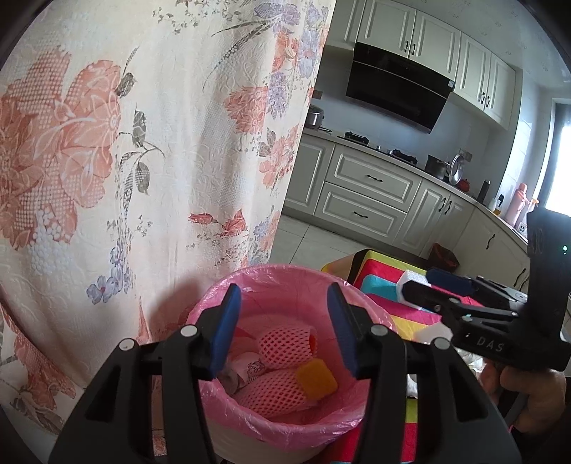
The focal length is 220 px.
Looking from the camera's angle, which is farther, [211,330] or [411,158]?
[411,158]

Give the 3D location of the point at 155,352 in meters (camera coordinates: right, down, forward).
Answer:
(-0.050, 0.046, 0.066)

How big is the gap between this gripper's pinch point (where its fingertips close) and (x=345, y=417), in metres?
0.143

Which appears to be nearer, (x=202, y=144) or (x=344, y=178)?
(x=202, y=144)

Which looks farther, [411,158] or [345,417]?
[411,158]

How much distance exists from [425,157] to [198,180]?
7.369 feet

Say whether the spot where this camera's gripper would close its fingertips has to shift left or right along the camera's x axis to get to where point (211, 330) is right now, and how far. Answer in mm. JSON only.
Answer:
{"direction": "left", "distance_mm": 29}

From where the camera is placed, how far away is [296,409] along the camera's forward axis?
28.1 cm

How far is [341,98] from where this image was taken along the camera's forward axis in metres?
1.796

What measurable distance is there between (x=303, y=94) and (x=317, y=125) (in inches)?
61.58

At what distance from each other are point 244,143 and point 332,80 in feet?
6.957

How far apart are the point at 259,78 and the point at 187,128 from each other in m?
0.098

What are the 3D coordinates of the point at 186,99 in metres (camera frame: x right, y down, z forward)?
(-0.091, -0.126, 0.162)

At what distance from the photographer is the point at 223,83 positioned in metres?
0.182

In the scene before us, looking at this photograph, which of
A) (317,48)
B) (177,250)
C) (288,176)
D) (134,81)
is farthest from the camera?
(288,176)

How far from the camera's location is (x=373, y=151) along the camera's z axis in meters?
1.476

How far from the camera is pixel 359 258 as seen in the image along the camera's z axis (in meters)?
0.595

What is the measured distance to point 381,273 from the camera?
486mm

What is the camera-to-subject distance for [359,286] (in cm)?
49.0

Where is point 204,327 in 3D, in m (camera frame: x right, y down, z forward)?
(-0.033, 0.038, 0.082)

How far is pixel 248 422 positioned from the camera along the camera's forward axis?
0.430 ft

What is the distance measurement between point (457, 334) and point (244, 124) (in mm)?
275

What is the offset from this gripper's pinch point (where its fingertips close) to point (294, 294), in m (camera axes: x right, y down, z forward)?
(0.017, 0.061, 0.215)

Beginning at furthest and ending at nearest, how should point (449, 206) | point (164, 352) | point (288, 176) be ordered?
point (449, 206) > point (288, 176) > point (164, 352)

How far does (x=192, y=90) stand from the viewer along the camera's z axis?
162mm

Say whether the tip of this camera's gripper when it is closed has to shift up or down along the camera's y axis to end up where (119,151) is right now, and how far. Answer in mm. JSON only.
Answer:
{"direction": "up", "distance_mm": 89}

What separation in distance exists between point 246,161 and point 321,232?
166.8cm
